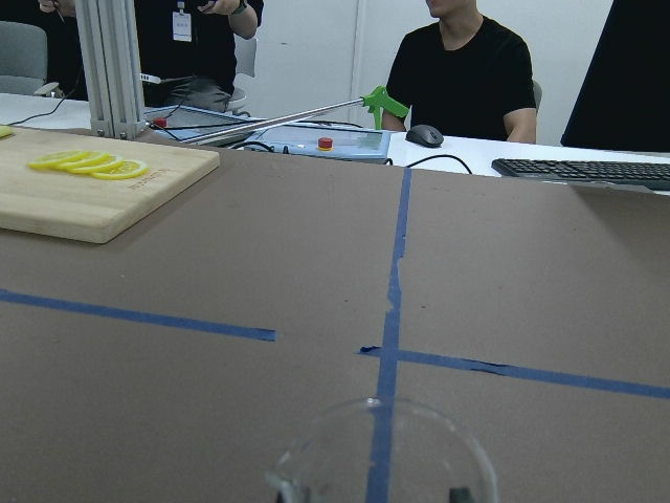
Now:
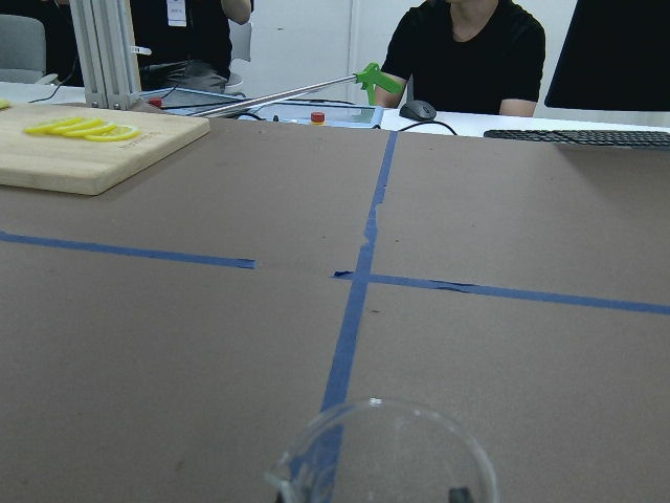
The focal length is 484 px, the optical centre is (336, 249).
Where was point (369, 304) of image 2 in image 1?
[400, 390]
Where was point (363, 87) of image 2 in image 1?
[370, 110]
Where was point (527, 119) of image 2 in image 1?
[534, 147]
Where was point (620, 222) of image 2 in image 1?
[651, 285]
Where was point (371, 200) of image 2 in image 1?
[391, 254]
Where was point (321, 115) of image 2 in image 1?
[329, 142]
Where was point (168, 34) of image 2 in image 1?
[172, 47]
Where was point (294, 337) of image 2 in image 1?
[324, 435]
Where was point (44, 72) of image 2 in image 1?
[45, 80]
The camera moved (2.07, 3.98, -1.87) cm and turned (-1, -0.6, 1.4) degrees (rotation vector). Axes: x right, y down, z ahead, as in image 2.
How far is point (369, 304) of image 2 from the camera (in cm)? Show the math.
Match in image 1: (400, 390)
Lens distortion: small
Corrected for the turn = (400, 390) rotated by (1, 0.6, -1.4) degrees = (408, 379)
Shift in y = 379 − 304 = 75 px
Pixels from centre = 379 − 249 = 130 px
Depth = (focal length × move down − pixels from centre × move ahead) / shift = (484 × 3.98 − 130 × (-1.87)) / 75 = (1926.32 − (-243.1)) / 75 = 2169.42 / 75 = 28.9 cm
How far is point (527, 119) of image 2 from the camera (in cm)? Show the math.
Match in image 1: (534, 147)
Lens distortion: small
Corrected for the turn = (534, 147) rotated by (1, 0.6, -1.4) degrees = (538, 133)
Shift in y = 133 − 119 = 14 px
Pixels from centre = 133 − 249 = -116 px
Depth = (focal length × move down − pixels from centre × move ahead) / shift = (484 × 3.98 − (-116) × (-1.87)) / 14 = (1926.32 − 216.92) / 14 = 1709.4 / 14 = 122.1 cm
